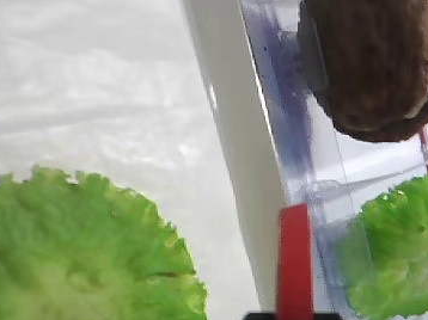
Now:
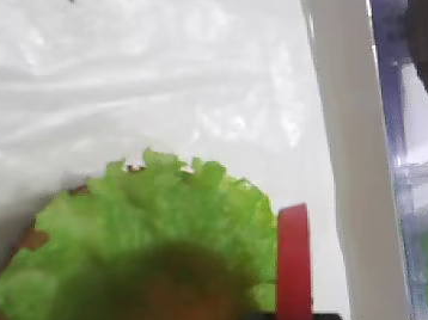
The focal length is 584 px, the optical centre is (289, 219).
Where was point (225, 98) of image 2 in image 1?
[122, 127]
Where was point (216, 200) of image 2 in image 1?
[104, 205]
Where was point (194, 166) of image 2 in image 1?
[78, 178]
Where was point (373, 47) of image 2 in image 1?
[257, 80]
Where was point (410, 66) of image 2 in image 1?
[311, 97]
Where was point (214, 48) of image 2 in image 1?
[109, 88]
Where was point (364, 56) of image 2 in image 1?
[250, 88]
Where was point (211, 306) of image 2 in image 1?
[104, 292]
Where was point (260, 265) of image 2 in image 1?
[150, 260]
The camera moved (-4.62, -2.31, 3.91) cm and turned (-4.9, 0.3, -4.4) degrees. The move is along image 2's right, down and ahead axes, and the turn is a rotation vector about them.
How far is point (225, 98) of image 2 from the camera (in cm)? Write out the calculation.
In image 1: (122, 127)
Lens distortion: small
With the camera's turn undone = (122, 127) rotated by (4.9, -0.3, 4.4) degrees = (125, 62)
Disparity in x = 125 − 225 = -100 px
Pixels from centre = 125 − 289 = -164 px
Depth = (focal length × move right − pixels from centre × move ahead) / disparity = (584 × (-4.62) − (-164) × 3.91) / (-100) = (-2698.08 − (-641.24)) / (-100) = -2056.84 / (-100) = 20.6 cm
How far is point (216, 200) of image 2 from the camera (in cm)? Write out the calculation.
In image 1: (104, 205)
Lens distortion: small
With the camera's turn undone = (104, 205) rotated by (4.9, -0.3, 4.4) degrees = (103, 140)
Disparity in x = 103 − 216 = -113 px
Pixels from centre = 103 − 289 = -186 px
Depth = (focal length × move right − pixels from centre × move ahead) / disparity = (584 × (-4.62) − (-186) × 3.91) / (-113) = (-2698.08 − (-727.26)) / (-113) = -1970.82 / (-113) = 17.4 cm
